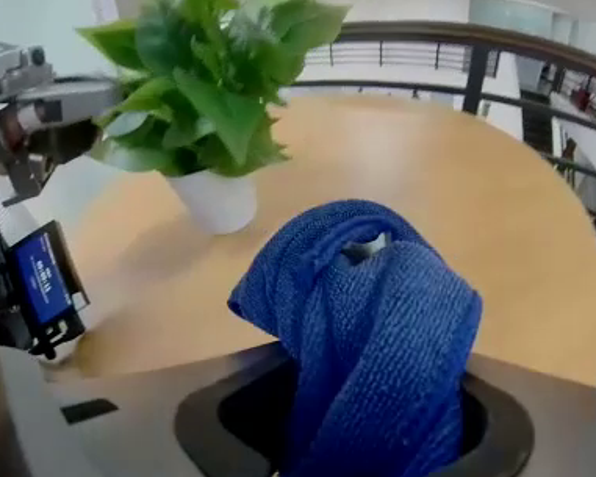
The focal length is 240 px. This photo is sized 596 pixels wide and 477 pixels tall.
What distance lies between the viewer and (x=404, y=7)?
11.709ft

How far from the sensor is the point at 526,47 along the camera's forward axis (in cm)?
36.5

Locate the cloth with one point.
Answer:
(385, 307)

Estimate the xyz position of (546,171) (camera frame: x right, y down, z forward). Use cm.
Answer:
(45.4, -12.3, 27.4)

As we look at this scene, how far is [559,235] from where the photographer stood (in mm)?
202

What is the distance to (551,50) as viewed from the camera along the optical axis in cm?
31.8

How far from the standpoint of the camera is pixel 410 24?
55.1 centimetres

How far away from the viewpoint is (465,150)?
374 mm

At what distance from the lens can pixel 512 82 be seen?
2.386m

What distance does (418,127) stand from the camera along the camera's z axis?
0.475m

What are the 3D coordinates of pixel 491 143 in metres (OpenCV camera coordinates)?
(0.408, -0.207, 0.371)
